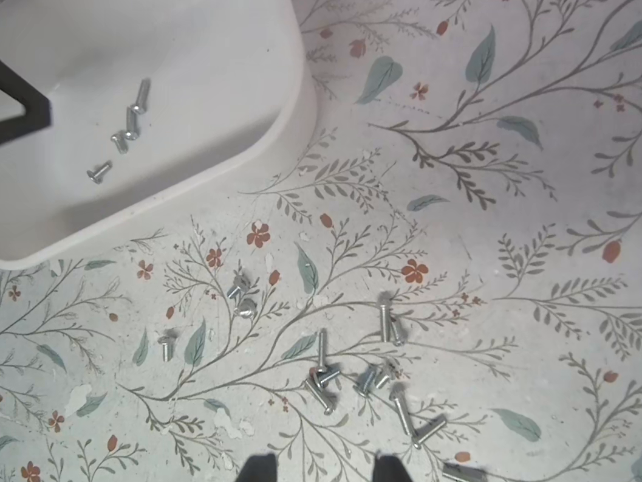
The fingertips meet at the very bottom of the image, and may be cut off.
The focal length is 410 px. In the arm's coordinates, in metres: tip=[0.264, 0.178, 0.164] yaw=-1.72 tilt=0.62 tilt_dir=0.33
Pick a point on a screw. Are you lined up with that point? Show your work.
Screw: at (470, 477)
Spot straight below the gripper: (404, 362)
Gap right in the image ≈ 0.036 m
Gap up in the image ≈ -0.055 m
Image right, in the arm's axes = (cos(yaw), sin(yaw)) = (cos(-1.72), sin(-1.72)) = (-0.149, -0.989)
Image up, in the arm's axes = (-sin(yaw), cos(yaw)) = (0.989, -0.149)
Move = gap right · image right + gap up · image up = 0.036 · (-0.149, -0.989) + (-0.055) · (0.989, -0.149) = (-0.060, -0.027) m
New position = tip + move = (0.264, 0.178) + (-0.060, -0.027) = (0.204, 0.151) m
Distance to move = √((-0.060)² + (-0.027)²) = 0.066 m
Lined up (within 0.02 m)? 0.066 ≥ 0.02, so no
